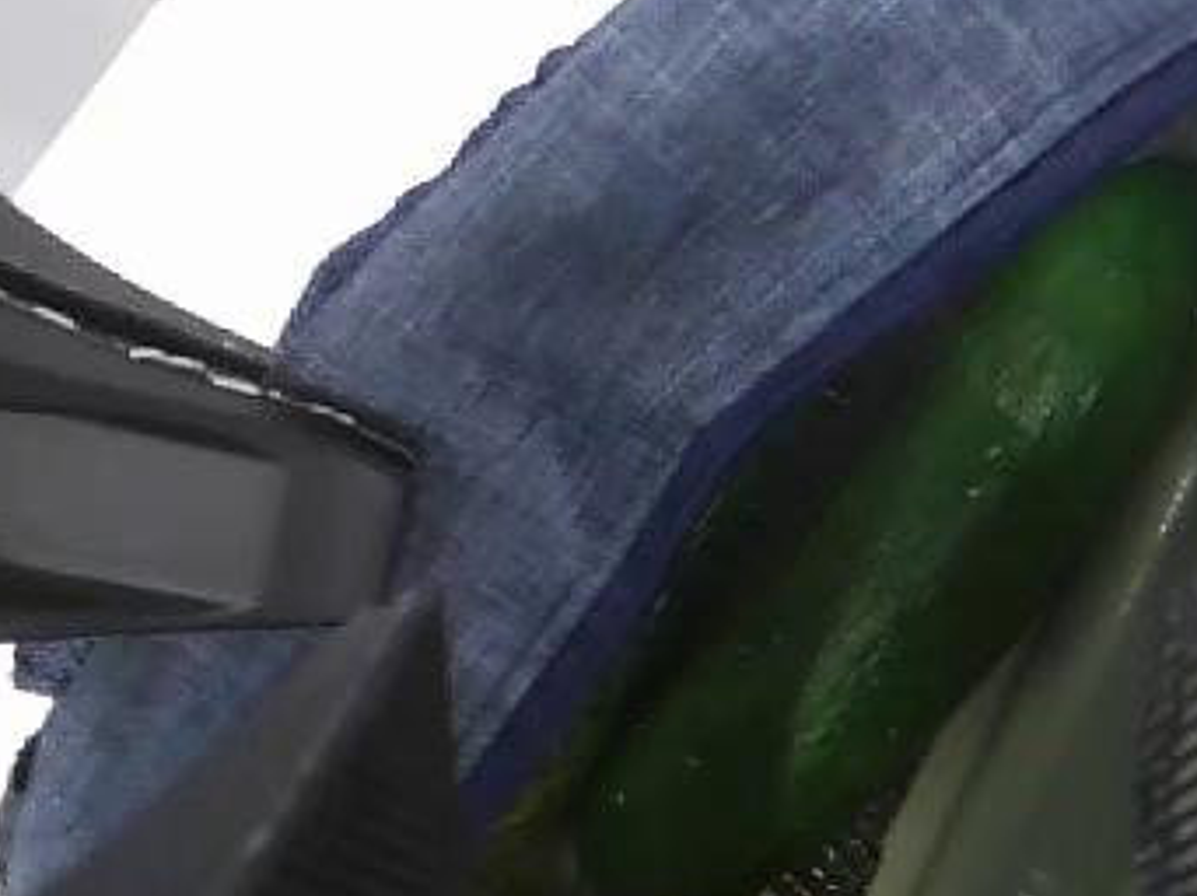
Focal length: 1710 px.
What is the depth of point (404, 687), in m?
0.107
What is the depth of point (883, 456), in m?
0.220
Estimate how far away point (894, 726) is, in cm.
22.5
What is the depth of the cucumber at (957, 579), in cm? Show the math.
Actual size ≈ 3.0 cm
Edge pixels: (844, 485), (1021, 632)
Size in the image = √((1021 − 844)² + (632 − 485)²) = 230 px
Depth = focal length × actual size ÷ size in the image = 1710 × 3.0 ÷ 230 = 22.3 cm
